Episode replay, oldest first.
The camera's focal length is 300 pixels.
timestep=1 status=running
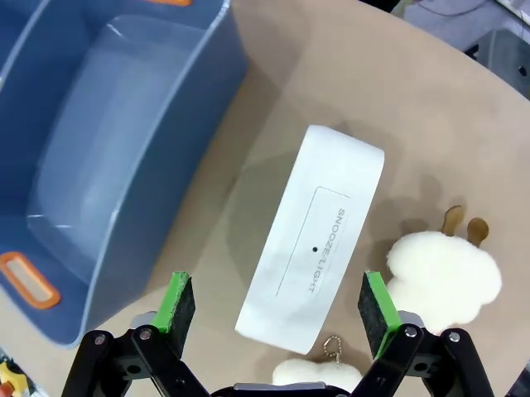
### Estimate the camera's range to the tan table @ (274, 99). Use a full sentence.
In this image, the depth of the tan table @ (274, 99) is roughly 23.3 cm.

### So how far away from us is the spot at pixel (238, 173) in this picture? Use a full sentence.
The range from the camera to the spot at pixel (238, 173) is 23.7 cm.

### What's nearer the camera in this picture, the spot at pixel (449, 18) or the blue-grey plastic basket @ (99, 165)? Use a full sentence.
Measured from the camera, the closer of the spot at pixel (449, 18) and the blue-grey plastic basket @ (99, 165) is the blue-grey plastic basket @ (99, 165).

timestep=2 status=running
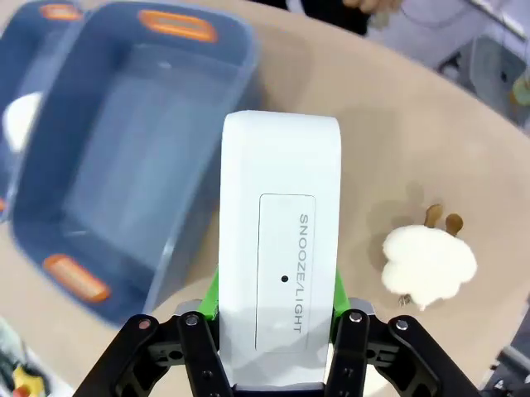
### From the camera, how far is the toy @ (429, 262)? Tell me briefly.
The toy @ (429, 262) lies at roughly 23.7 cm from the camera.

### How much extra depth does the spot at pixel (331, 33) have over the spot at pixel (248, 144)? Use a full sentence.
The spot at pixel (331, 33) is more remote from the camera than the spot at pixel (248, 144) by 17.6 cm.

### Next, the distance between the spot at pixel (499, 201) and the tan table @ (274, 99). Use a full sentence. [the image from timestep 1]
The tan table @ (274, 99) lies at a distance from the spot at pixel (499, 201) of about 21.1 cm.

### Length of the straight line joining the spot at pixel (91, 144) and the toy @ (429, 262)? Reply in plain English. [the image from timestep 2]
Straight-line distance, the spot at pixel (91, 144) to the toy @ (429, 262): 38.2 cm.

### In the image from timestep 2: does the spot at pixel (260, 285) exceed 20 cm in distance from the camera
No.

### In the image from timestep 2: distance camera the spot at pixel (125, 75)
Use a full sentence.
The camera depth at the spot at pixel (125, 75) is 30.6 cm.

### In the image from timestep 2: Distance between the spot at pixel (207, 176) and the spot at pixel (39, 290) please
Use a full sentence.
As the crow flies, the spot at pixel (207, 176) to the spot at pixel (39, 290) is 34.4 cm.

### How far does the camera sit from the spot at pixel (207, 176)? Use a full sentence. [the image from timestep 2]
The camera is separated from the spot at pixel (207, 176) by 21.7 cm.

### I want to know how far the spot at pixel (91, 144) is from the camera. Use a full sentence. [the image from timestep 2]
The spot at pixel (91, 144) lies at roughly 31.2 cm from the camera.

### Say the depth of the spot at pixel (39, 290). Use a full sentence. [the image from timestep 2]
The spot at pixel (39, 290) is at a depth of 33.8 cm.

